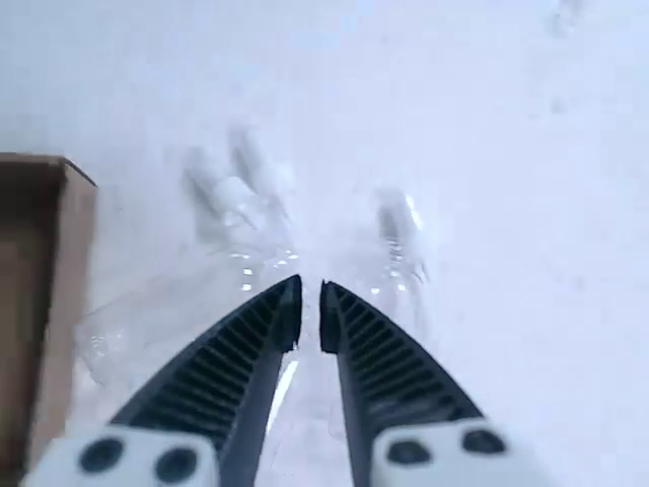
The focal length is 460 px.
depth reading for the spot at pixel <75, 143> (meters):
0.276
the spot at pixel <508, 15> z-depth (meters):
0.344
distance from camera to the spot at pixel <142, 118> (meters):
0.285
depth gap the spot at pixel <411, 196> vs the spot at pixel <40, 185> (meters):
0.063
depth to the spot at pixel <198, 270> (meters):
0.270
